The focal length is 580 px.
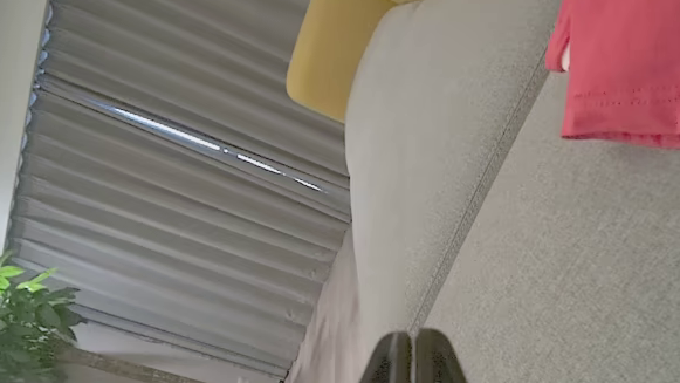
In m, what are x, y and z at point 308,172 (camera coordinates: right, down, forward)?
(-0.198, -0.112, 3.895)

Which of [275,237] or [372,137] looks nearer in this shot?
[372,137]

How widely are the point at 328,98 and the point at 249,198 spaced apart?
1304mm

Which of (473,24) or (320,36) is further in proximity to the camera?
(320,36)

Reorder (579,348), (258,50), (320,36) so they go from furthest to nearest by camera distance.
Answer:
1. (258,50)
2. (320,36)
3. (579,348)

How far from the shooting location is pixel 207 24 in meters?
3.682

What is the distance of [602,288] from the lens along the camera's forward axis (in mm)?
218

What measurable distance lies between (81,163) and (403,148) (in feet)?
11.461

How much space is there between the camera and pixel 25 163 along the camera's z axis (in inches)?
154.22

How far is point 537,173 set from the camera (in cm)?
33.5

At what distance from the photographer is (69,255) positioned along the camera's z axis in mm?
4064

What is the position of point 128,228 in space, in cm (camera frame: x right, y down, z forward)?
(-139.6, 26.3, 401.6)

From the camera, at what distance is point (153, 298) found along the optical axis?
4.138m

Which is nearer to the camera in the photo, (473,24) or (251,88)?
(473,24)

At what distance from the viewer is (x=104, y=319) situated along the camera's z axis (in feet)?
13.691

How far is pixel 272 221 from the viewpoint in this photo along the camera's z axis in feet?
13.106

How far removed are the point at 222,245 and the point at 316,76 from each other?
5.368 ft

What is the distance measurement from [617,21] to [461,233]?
1.274 feet

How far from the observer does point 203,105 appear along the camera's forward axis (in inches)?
149.80

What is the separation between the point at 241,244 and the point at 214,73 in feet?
3.589

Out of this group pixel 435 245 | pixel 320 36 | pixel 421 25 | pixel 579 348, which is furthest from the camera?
pixel 320 36

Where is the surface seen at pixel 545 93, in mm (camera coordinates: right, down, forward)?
(141, -67, 400)

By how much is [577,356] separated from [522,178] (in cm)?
16.2
